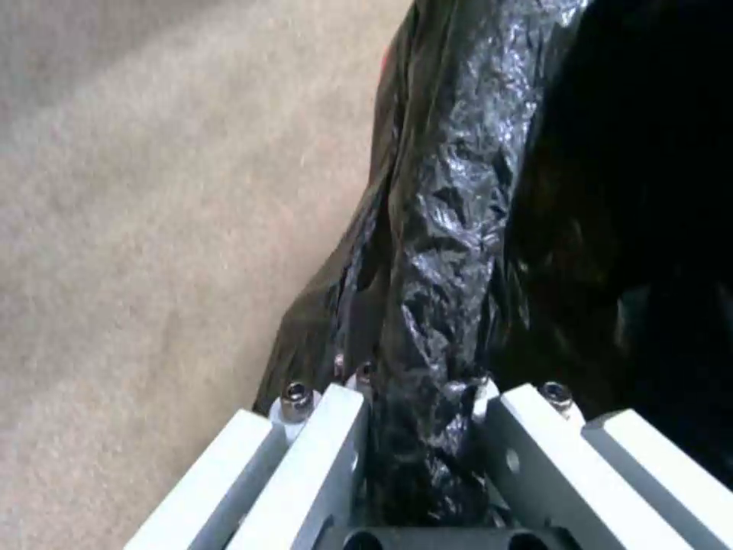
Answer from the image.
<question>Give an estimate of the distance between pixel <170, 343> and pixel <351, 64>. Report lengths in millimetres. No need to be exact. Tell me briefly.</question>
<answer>About 329 mm.</answer>
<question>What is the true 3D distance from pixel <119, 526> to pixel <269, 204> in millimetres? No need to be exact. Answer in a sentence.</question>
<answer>They're about 242 mm apart.</answer>
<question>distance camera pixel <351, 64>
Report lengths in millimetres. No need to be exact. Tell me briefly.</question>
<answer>Roughly 477 mm.</answer>
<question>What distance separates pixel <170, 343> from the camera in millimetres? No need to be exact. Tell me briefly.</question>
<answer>323 mm from the camera.</answer>
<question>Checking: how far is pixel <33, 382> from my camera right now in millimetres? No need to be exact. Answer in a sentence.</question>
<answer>I'd estimate 282 mm.</answer>
